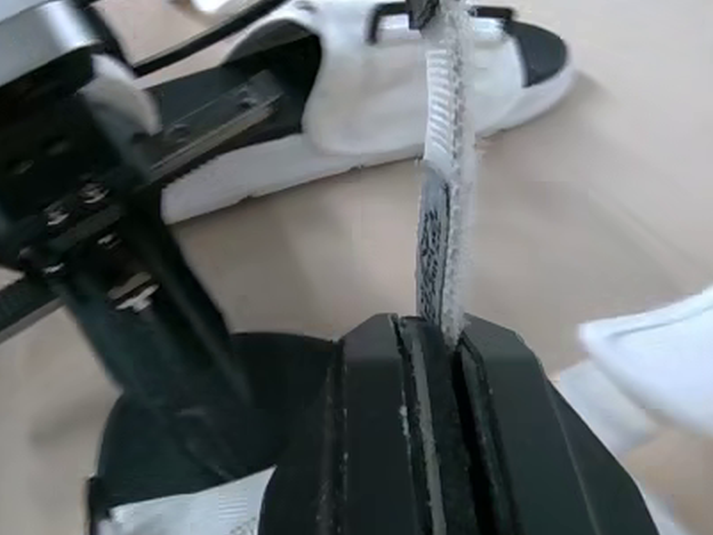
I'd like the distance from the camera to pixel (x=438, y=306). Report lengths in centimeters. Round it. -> 8 centimeters
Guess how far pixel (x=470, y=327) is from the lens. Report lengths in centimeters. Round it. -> 8 centimeters
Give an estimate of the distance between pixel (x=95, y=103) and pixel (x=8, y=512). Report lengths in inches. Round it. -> 5 inches
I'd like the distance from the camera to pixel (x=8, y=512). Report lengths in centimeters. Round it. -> 19 centimeters
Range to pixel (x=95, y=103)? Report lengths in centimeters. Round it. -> 16 centimeters
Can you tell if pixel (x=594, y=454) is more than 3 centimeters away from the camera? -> Yep
